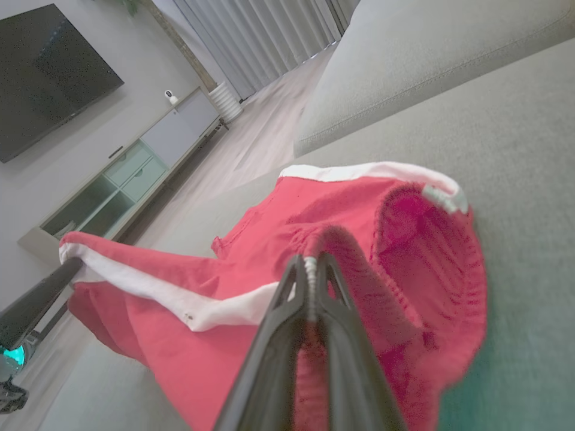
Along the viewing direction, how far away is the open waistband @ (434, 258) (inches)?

6.3 in

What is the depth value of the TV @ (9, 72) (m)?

2.122 m

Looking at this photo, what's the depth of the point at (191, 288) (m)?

0.200 m

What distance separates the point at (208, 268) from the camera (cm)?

21.3 cm

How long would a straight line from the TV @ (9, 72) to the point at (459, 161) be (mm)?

2930 mm

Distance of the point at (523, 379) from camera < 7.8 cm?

no

